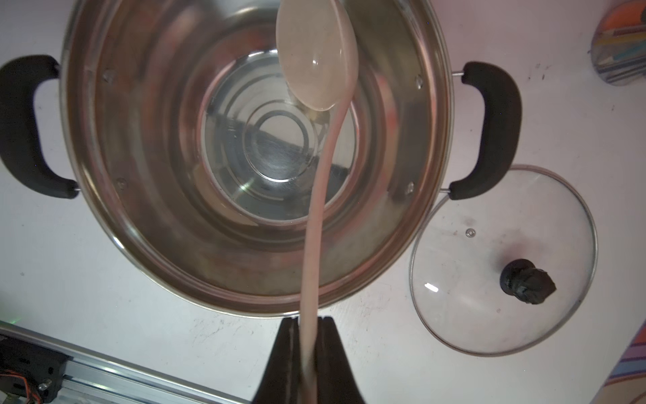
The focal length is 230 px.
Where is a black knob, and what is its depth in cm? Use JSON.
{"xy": [526, 282], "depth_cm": 25.6}
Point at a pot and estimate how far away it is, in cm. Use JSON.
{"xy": [193, 142], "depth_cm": 25.9}
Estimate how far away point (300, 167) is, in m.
0.274
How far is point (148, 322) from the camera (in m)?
0.305
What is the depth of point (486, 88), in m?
0.149
